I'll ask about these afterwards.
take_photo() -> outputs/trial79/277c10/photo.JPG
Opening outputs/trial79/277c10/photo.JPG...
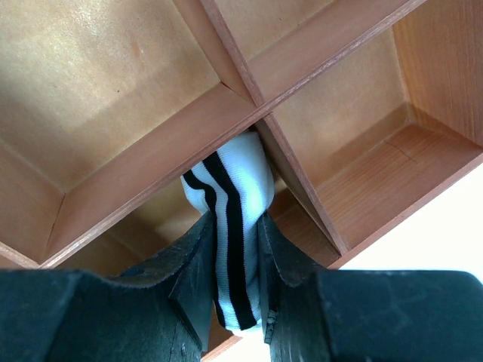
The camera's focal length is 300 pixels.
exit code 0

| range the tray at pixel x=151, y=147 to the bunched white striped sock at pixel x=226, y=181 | 32mm |
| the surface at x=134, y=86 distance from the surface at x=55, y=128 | 33mm |
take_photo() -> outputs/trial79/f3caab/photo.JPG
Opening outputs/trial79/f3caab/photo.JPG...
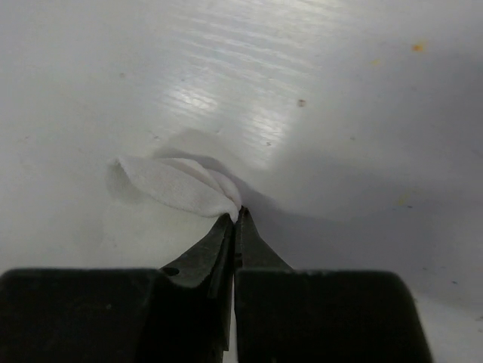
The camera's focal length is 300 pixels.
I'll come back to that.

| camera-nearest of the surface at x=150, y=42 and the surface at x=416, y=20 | the surface at x=416, y=20 |
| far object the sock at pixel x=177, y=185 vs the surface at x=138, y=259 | the surface at x=138, y=259 |
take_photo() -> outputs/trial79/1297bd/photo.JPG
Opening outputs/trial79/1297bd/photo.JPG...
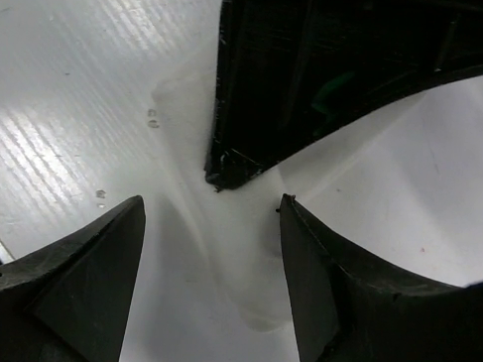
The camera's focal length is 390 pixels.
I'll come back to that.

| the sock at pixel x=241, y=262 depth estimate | 184mm |
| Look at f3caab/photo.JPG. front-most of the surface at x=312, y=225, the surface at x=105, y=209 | the surface at x=312, y=225 |
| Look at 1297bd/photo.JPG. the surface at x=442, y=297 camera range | 43mm |
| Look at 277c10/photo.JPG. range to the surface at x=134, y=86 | 112mm |
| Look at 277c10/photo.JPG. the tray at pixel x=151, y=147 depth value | 109mm |
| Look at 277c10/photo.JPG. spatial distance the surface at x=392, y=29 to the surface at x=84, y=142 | 146mm |
